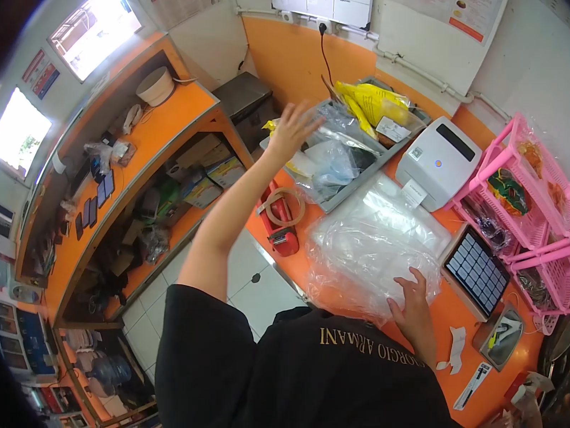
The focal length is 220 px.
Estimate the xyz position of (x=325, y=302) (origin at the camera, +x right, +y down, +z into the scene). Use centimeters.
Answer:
(9.3, 21.2, 48.5)

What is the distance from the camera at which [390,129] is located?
1.711 ft

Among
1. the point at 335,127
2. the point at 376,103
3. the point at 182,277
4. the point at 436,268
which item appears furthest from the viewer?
the point at 335,127

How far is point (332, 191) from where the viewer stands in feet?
1.72

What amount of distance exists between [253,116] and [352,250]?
4.275 ft

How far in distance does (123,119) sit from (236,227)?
3.989ft

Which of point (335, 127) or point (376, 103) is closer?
point (376, 103)

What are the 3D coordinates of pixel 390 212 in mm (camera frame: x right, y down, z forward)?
(284, -4, 540)

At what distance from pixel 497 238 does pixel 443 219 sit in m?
0.19

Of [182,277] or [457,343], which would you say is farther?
[457,343]

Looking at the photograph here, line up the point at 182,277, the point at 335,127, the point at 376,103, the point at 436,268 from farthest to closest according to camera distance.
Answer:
the point at 335,127, the point at 376,103, the point at 436,268, the point at 182,277

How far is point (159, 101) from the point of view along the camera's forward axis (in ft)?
3.15

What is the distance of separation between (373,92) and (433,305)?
0.62m

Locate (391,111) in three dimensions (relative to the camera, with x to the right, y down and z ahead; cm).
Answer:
(28.2, -28.0, 49.2)

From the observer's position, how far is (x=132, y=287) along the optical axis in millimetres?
1452

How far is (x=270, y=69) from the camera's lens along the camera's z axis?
1.34m

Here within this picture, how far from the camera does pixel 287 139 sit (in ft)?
1.45

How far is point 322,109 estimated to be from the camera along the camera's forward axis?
611 millimetres

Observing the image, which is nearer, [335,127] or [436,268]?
[436,268]

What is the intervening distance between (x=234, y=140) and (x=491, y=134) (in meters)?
1.20

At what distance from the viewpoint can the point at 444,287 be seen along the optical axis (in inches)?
17.53

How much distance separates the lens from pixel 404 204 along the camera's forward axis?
0.53 meters

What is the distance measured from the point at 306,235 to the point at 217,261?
0.30 meters
